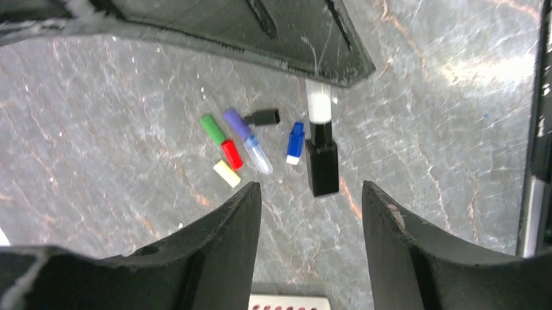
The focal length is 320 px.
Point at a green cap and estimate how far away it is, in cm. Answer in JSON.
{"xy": [210, 125], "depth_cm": 31.6}
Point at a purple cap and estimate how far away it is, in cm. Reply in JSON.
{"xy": [233, 118], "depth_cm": 30.7}
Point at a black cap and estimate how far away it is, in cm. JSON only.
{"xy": [263, 118], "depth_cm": 30.1}
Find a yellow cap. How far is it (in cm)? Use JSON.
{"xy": [227, 173], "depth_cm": 33.7}
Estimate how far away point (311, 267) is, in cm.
37.7
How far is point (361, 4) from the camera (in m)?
0.251
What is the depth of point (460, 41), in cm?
24.7
